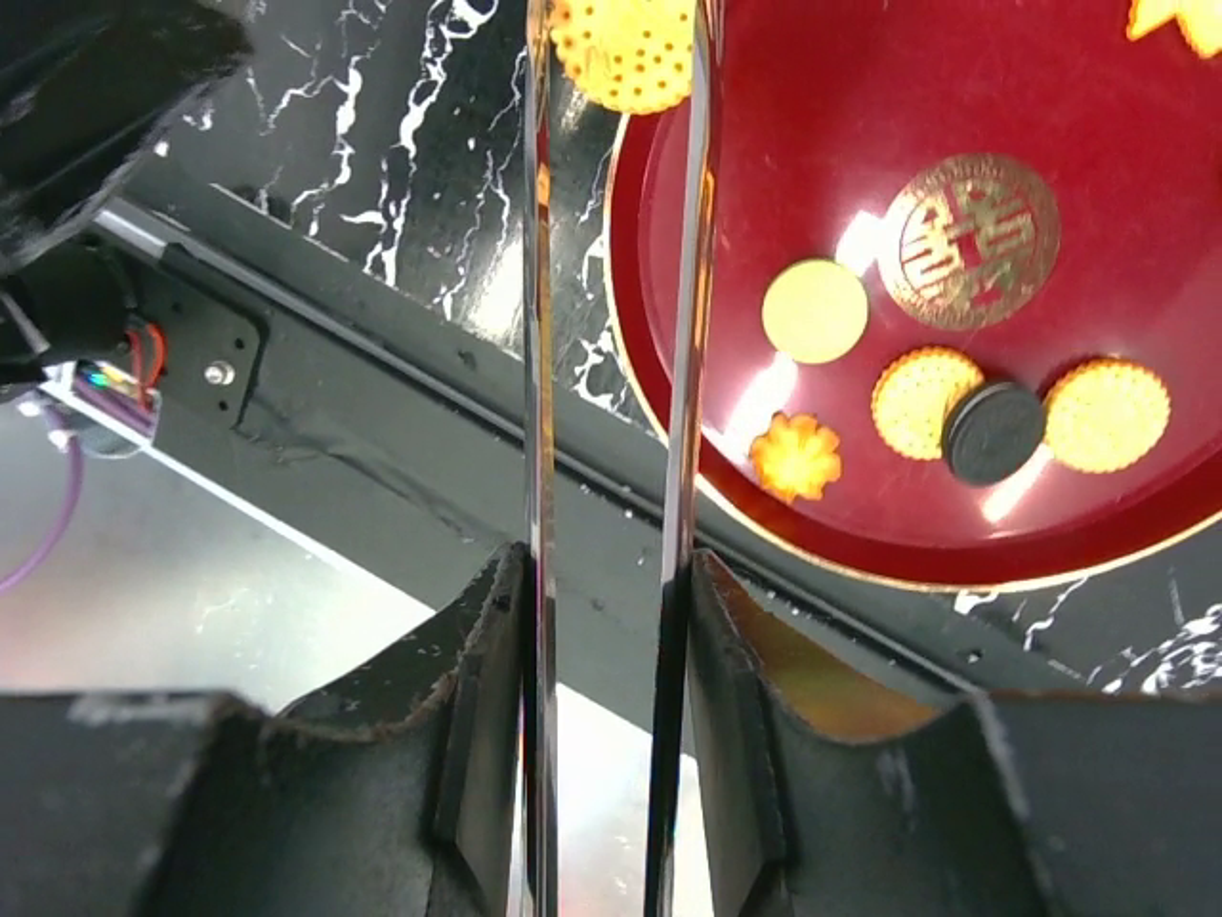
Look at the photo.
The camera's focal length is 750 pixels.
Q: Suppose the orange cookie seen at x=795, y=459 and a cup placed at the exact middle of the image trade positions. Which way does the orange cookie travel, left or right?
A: Left.
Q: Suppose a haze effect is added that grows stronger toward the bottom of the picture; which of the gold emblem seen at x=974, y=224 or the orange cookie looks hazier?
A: The orange cookie.
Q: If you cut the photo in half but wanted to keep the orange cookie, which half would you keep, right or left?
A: Right.
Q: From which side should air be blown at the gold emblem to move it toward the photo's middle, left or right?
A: Right.
